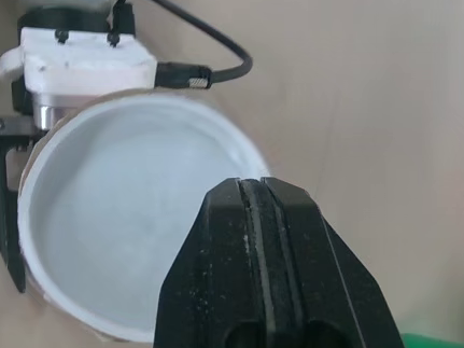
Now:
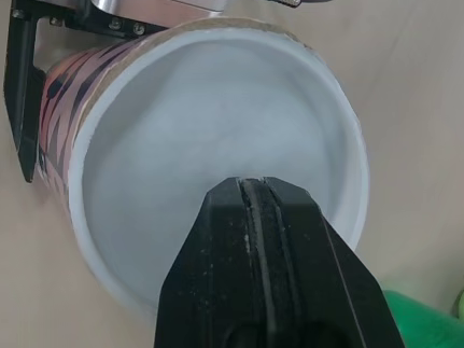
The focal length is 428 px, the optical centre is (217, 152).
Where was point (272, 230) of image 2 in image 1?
on the gripper
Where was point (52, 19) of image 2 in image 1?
[18, 147]
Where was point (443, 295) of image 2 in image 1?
[459, 325]
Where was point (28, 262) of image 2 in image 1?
out of view
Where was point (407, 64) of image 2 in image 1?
[350, 115]
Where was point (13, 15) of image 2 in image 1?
out of view
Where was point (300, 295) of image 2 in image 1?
on the gripper
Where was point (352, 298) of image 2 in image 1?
on the gripper
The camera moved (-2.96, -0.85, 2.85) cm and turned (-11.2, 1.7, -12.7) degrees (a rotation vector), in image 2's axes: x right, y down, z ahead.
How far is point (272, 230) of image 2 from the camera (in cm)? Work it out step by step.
In image 1: it moves with the camera, so can't triangulate
Depth ≈ 7.0 cm
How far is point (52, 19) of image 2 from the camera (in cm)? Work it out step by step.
In image 1: (18, 147)
Lens distortion: small
With the camera's turn undone = (18, 147) rotated by (11.2, -1.7, 12.7) degrees = (11, 14)
Disparity in x = 11 - 52 = -41 px
Pixels from centre = 11 - 217 = -206 px
Depth = (focal length * move right - pixels from centre * move ahead) / disparity = (428 * (-2.96) - (-206) * 2.85) / (-41) = (-1266.88 - (-587.1)) / (-41) = -679.78 / (-41) = 16.6 cm
